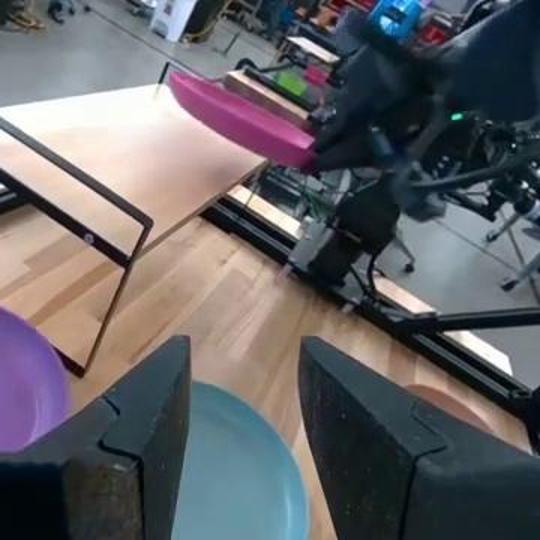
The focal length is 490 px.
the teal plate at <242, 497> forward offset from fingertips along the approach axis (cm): 23
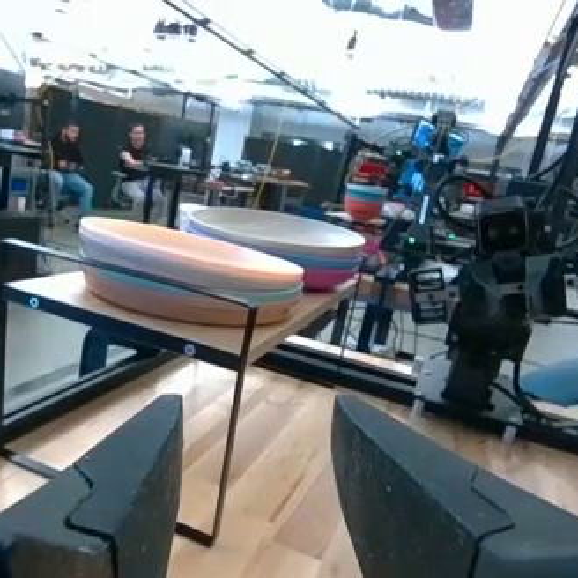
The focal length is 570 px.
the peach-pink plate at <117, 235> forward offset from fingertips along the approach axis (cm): 30
